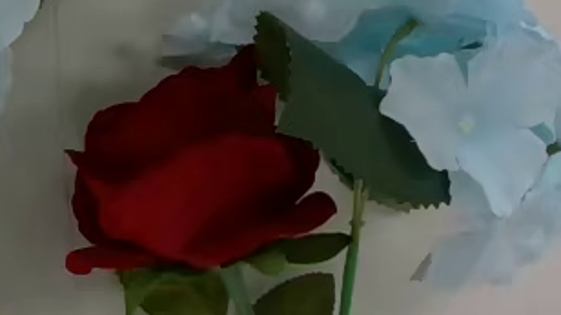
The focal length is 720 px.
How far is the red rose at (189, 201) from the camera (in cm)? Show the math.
Real size ~ 5.8 cm
Endpoints: (149, 91), (213, 266)
Size in the image = sqrt((213 - 149)**2 + (266 - 91)**2) = 186 px
Distance from the camera = focal length * real size / size in the image = 720 * 5.8 / 186 = 22.5 cm
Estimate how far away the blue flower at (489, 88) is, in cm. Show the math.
Real size ~ 5.2 cm
Endpoints: (432, 166), (531, 33)
Size in the image = sqrt((531 - 432)**2 + (166 - 33)**2) = 166 px
Distance from the camera = focal length * real size / size in the image = 720 * 5.2 / 166 = 22.6 cm
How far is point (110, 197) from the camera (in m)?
0.210
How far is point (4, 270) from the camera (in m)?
0.250
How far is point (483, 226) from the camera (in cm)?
22.9
